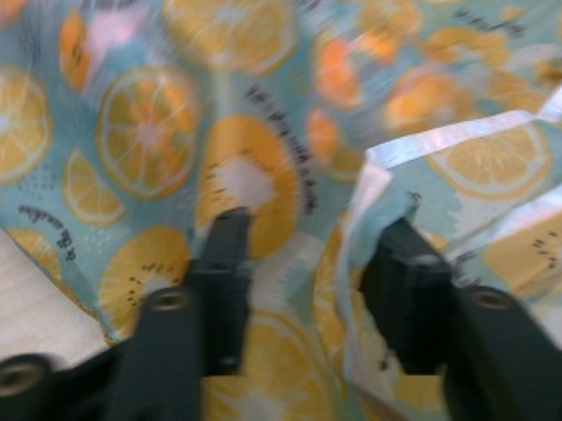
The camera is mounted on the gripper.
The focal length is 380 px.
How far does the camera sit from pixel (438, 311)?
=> Approx. 7.3 centimetres
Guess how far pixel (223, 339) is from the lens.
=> Approx. 7.6 centimetres
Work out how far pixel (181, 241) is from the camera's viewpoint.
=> Approx. 11.2 centimetres
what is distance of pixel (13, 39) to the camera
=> Approx. 14.6 centimetres
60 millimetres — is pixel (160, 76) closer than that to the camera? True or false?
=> False
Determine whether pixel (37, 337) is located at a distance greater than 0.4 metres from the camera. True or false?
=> False
